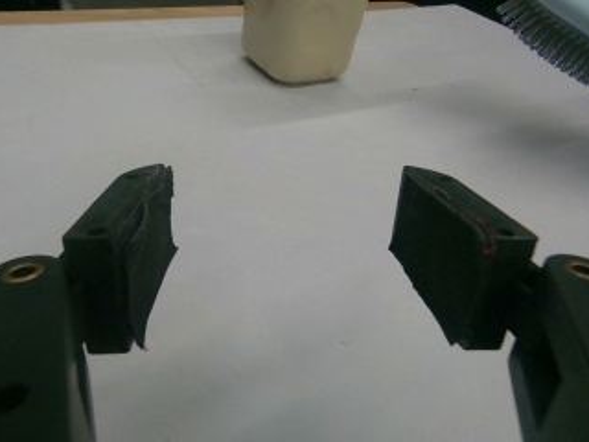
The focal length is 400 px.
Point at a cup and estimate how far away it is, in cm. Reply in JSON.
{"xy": [300, 35], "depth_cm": 30.7}
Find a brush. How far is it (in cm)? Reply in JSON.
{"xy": [582, 46], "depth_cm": 28.0}
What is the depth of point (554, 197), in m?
0.274
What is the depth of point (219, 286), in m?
0.178
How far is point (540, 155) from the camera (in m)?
0.319
